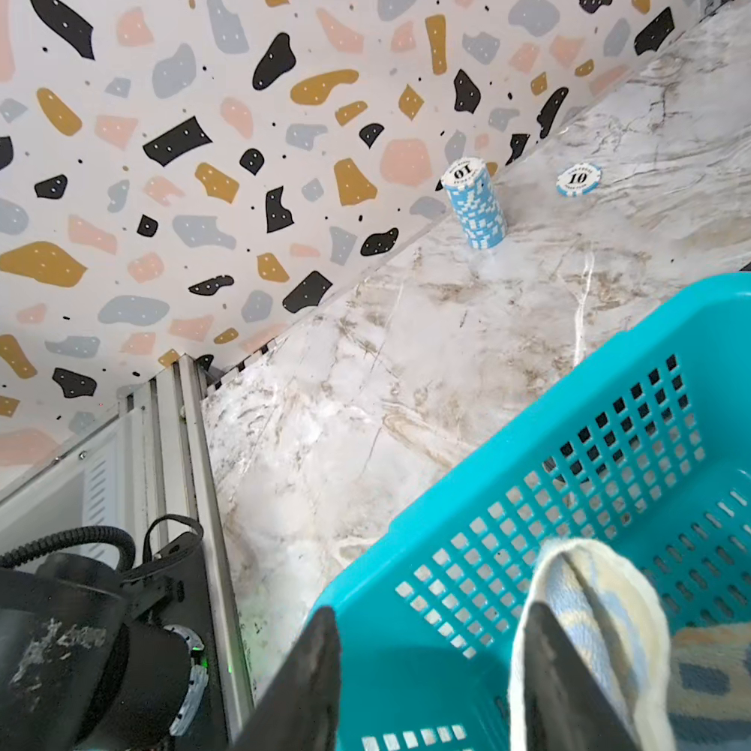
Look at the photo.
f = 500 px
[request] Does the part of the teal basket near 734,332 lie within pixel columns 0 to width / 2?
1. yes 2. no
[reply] 2. no
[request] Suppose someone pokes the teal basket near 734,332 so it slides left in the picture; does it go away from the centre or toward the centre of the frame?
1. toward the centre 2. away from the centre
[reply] 1. toward the centre
